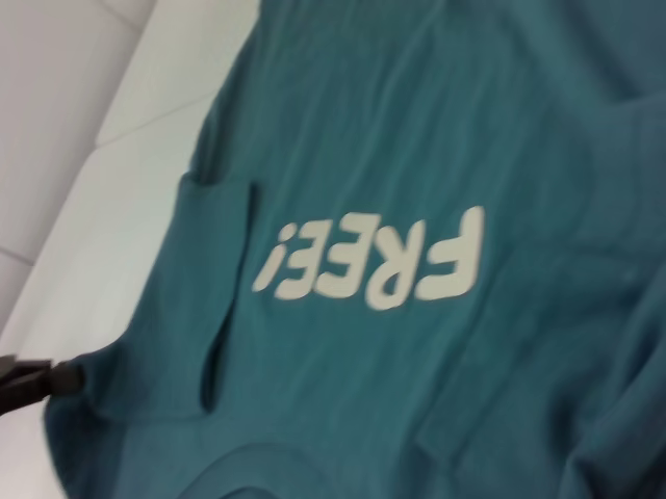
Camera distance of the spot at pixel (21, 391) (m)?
The camera sees the spot at pixel (21, 391) at a depth of 0.435 meters.
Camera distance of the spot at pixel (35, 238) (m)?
The camera sees the spot at pixel (35, 238) at a depth of 0.880 meters.
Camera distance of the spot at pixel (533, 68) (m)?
The camera sees the spot at pixel (533, 68) at a depth of 0.325 meters.
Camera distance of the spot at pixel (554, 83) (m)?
The camera sees the spot at pixel (554, 83) at a depth of 0.310 meters.
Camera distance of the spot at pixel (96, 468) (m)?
The camera sees the spot at pixel (96, 468) at a depth of 0.456 meters.
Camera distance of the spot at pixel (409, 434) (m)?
The camera sees the spot at pixel (409, 434) at a depth of 0.277 meters.
